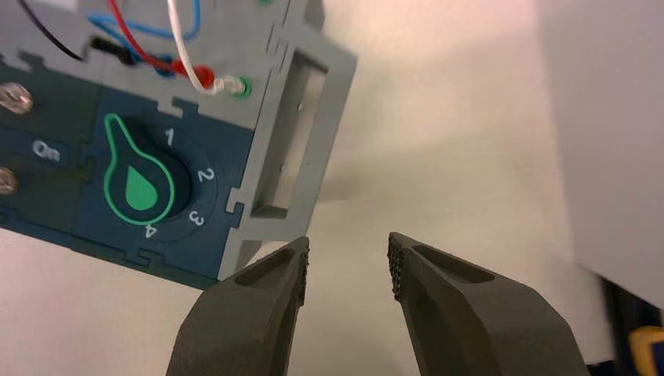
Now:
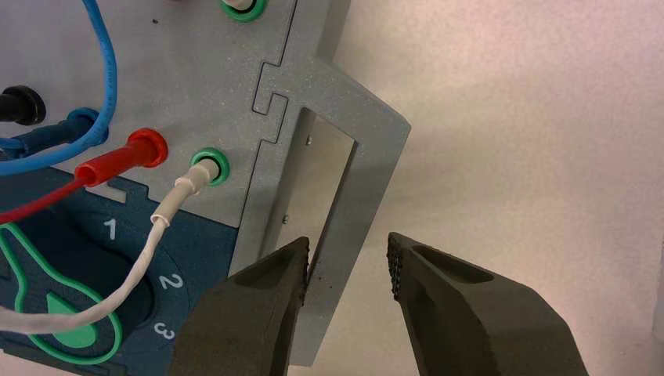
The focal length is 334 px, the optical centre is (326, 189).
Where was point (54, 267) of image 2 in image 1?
[137, 145]
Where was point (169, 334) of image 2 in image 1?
[199, 221]
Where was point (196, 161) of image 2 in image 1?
[231, 83]
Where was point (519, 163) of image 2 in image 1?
[449, 119]
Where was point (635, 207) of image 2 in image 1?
[536, 148]
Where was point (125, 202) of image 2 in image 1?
[182, 117]
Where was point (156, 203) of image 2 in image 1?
[202, 117]
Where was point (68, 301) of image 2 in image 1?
[141, 173]
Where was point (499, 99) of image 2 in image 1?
[428, 74]
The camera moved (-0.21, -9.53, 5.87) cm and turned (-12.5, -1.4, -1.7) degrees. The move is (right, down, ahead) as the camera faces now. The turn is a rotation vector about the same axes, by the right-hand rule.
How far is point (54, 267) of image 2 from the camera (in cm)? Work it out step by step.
Match in image 1: (137, 145)
Lens distortion: small
Corrected for the turn = (137, 145) rotated by (12.5, 1.4, 1.7) degrees = (140, 63)
Shift in y = 63 - 267 = -204 px
Pixels from centre = 63 - 189 = -126 px
Depth = (focal length · move down - pixels from centre · move ahead) / shift = (334 · (-9.53) - (-126) · 5.87) / (-204) = (-3183.02 - (-739.62)) / (-204) = -2443.4 / (-204) = 12.0 cm
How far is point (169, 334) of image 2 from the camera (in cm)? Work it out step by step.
Match in image 1: (199, 221)
Lens distortion: small
Corrected for the turn = (199, 221) rotated by (12.5, 1.4, 1.7) degrees = (208, 144)
Shift in y = 144 - 334 = -190 px
Pixels from centre = 144 - 189 = -45 px
Depth = (focal length · move down - pixels from centre · move ahead) / shift = (334 · (-9.53) - (-45) · 5.87) / (-190) = (-3183.02 - (-264.15)) / (-190) = -2918.87 / (-190) = 15.4 cm
